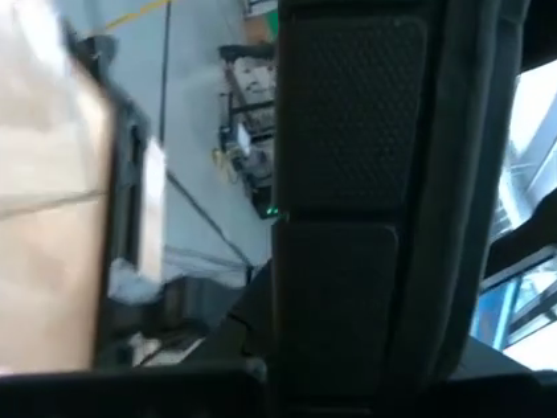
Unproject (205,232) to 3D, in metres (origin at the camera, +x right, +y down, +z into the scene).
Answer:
(-0.579, 0.186, 3.444)

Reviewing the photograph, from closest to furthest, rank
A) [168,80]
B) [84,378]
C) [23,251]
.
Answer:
[84,378] → [23,251] → [168,80]

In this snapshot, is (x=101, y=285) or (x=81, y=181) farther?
(x=101, y=285)

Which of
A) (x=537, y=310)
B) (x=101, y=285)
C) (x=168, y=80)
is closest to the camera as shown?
(x=101, y=285)

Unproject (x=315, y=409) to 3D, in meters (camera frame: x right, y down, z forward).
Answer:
(0.005, 0.029, 0.060)

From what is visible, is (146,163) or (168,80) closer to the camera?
(146,163)

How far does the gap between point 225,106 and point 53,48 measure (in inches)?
174.49

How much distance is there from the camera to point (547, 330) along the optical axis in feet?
9.87

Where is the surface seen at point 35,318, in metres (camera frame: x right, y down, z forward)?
(-0.263, 0.118, 0.467)

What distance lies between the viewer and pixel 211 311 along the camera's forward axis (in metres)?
0.56

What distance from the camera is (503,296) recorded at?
92.1cm

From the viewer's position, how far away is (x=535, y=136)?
3.35 meters

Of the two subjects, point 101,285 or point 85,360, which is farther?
point 101,285

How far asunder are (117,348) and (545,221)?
0.54m

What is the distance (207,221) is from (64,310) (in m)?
3.03

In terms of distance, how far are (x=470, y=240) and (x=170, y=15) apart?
13.134 ft

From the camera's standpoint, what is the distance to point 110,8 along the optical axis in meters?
2.65

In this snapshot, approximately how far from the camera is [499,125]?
0.177ft

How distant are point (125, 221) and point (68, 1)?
206.3 cm

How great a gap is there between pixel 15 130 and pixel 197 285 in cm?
33.8

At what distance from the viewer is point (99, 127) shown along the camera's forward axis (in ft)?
2.20

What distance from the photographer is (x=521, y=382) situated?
0.122 ft

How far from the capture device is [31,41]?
31.2cm
